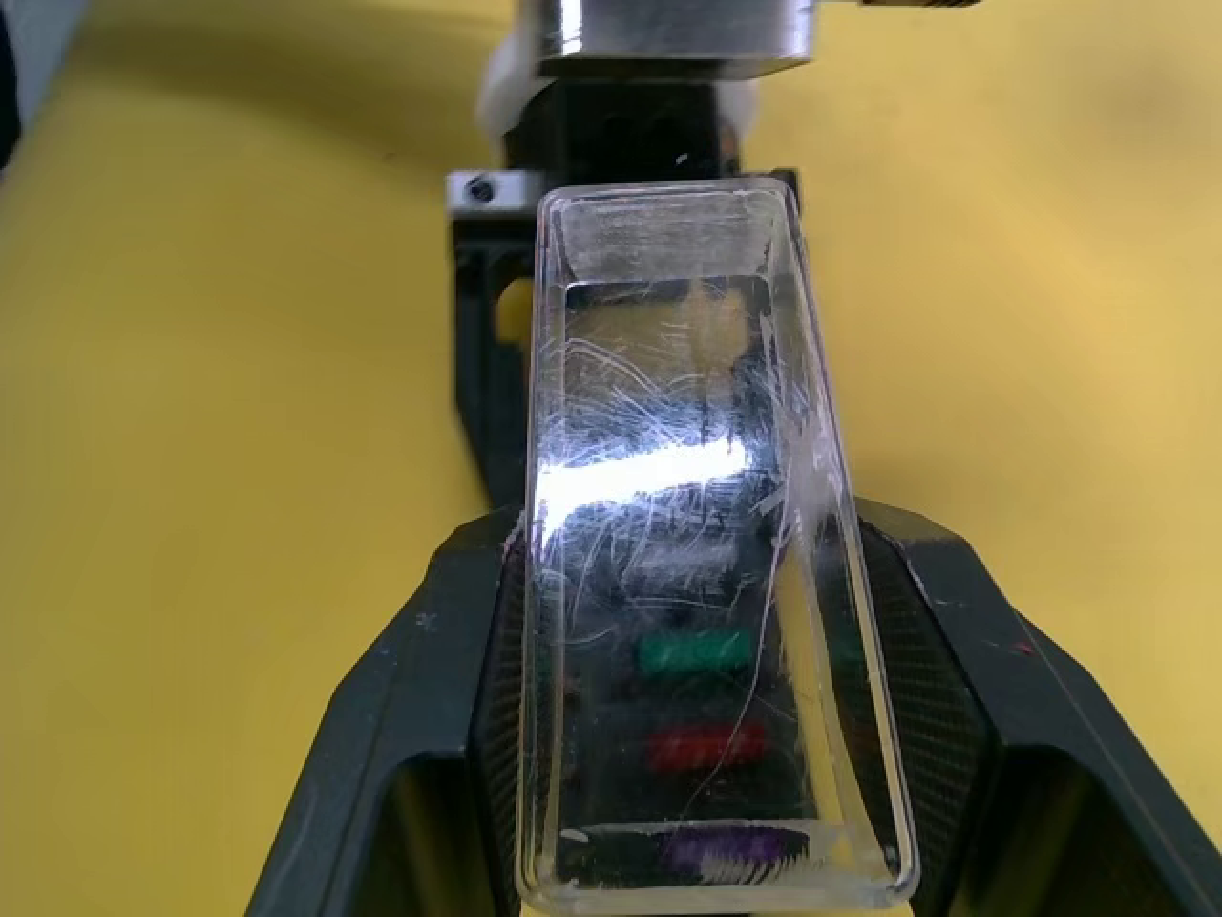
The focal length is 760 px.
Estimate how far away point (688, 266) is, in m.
0.113
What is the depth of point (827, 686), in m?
0.082
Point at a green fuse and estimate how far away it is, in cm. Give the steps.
Location: (711, 650)
Edges: (638, 656), (748, 649)
Apparent span = √((748 - 638)² + (656 - 649)²) = 110 px
Actual span ≈ 1.2 cm
Distance = focal length · actual span / apparent span = 760 · 1.2 / 110 = 8.3 cm
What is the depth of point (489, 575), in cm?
7.5
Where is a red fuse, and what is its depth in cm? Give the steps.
Location: (694, 746)
Edges: (650, 752), (766, 740)
Apparent span = √((766 - 650)² + (752 - 740)²) = 117 px
Actual span ≈ 1.3 cm
Distance = focal length · actual span / apparent span = 760 · 1.3 / 117 = 8.4 cm
